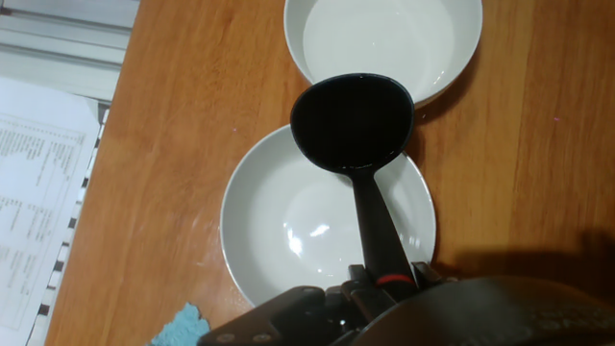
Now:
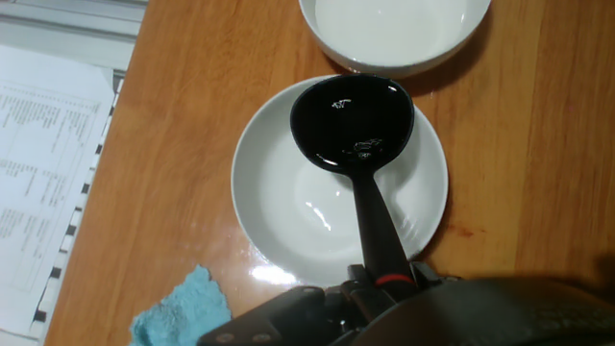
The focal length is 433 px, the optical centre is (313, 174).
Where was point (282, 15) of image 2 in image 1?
[270, 45]
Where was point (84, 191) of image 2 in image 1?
[70, 226]
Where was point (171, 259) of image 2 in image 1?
[160, 295]
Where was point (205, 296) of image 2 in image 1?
[195, 333]
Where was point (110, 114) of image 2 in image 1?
[96, 146]
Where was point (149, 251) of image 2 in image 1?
[138, 287]
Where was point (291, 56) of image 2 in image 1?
[279, 87]
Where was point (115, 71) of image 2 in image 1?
[100, 100]
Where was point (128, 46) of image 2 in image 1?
[112, 75]
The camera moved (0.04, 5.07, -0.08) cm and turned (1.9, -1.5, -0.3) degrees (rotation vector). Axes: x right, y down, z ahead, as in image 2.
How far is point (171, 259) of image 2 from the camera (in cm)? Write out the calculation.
In image 1: (160, 295)
Lens distortion: small
Corrected for the turn = (160, 295) rotated by (-1.9, 1.5, 0.3) degrees = (171, 309)
Disparity in y = 309 - 259 = 50 px
Pixels from centre = 309 - 174 = 135 px
Depth = (focal length × move down - pixels from centre × move ahead) / disparity = (433 × 5.07 - 135 × (-0.08)) / 50 = (2195.31 - (-10.8)) / 50 = 2206.11 / 50 = 44.1 cm
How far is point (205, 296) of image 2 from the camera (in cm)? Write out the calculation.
In image 1: (195, 333)
Lens distortion: small
Corrected for the turn = (195, 333) rotated by (-1.9, 1.5, 0.3) degrees = (205, 348)
Disparity in y = 348 - 296 = 52 px
Pixels from centre = 348 - 174 = 174 px
Depth = (focal length × move down - pixels from centre × move ahead) / disparity = (433 × 5.07 - 174 × (-0.08)) / 52 = (2195.31 - (-13.92)) / 52 = 2209.23 / 52 = 42.5 cm
